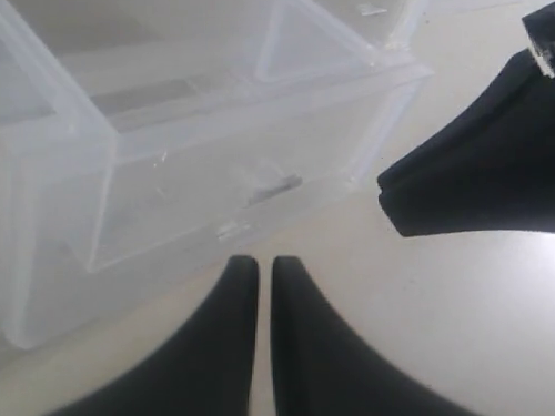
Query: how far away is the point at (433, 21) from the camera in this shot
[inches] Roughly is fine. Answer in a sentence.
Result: The point at (433, 21) sits 39 inches from the camera.
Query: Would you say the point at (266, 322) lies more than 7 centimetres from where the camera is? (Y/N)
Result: Y
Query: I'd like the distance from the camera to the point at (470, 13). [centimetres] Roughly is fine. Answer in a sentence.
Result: The range from the camera to the point at (470, 13) is 108 centimetres.
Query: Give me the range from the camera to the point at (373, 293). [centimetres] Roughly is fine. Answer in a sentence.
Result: Looking through the camera, the point at (373, 293) is about 42 centimetres away.
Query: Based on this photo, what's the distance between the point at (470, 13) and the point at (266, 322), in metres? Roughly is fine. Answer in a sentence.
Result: The direct distance between the point at (470, 13) and the point at (266, 322) works out to 1.12 metres.
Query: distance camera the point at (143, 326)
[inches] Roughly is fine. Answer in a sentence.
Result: Measured from the camera, the point at (143, 326) is 14 inches away.
